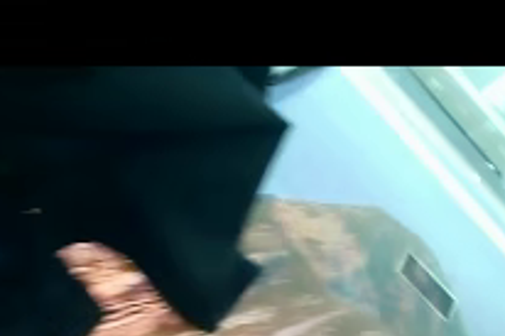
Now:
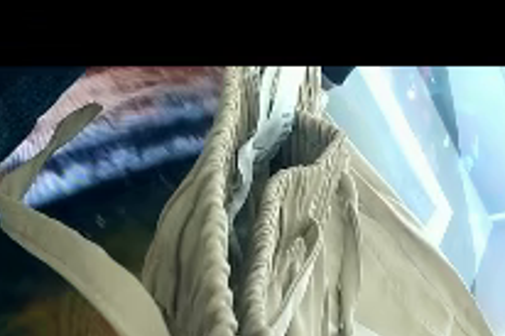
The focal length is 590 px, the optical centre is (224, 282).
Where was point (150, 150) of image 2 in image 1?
out of view
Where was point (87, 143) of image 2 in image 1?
out of view
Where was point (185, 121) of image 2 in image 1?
out of view
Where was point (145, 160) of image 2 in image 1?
out of view
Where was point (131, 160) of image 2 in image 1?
out of view
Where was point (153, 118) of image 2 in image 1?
out of view
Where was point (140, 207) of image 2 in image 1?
out of view
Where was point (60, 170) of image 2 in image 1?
out of view
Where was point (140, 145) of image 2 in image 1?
out of view
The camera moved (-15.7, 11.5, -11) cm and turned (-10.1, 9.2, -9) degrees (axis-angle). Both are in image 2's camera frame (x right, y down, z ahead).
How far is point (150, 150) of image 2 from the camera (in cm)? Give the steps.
In image 1: out of view, so can't triangulate
Depth ~ 31.1 cm
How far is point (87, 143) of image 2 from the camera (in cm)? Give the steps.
In image 1: out of view, so can't triangulate
Depth ~ 28.7 cm
